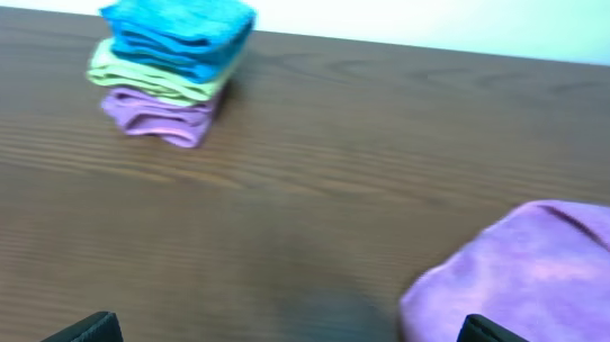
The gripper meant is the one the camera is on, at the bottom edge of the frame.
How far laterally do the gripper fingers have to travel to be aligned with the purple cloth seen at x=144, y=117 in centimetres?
left 13.6
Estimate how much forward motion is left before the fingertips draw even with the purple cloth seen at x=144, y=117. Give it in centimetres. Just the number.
27.7
